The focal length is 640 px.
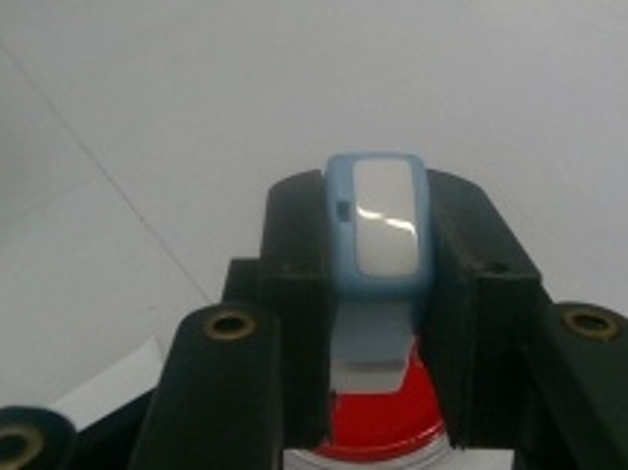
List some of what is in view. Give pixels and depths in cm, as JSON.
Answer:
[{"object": "red dish", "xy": [375, 433], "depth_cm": 18.8}]

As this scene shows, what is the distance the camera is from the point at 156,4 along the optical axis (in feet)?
1.26

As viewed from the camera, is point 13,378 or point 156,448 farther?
point 13,378

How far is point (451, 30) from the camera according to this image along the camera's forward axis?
33.5 centimetres

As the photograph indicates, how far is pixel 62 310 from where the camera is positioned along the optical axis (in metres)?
0.24

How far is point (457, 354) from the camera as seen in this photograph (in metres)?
0.08

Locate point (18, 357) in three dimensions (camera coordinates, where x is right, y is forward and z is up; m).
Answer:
(-0.107, 0.234, -0.044)

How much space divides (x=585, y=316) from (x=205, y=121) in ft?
0.85

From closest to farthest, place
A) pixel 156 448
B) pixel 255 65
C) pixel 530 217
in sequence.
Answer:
pixel 156 448, pixel 530 217, pixel 255 65

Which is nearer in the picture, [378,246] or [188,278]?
[378,246]

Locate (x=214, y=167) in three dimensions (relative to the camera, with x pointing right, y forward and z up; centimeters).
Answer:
(-4.5, 28.6, 3.1)

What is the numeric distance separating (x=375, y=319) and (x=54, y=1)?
0.39 m

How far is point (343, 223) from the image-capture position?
0.09 meters

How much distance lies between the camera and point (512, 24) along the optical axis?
0.33 meters

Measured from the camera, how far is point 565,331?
0.07 m

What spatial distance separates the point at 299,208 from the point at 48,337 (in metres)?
0.18

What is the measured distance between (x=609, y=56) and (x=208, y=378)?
30.6cm

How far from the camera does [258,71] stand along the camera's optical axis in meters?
0.33
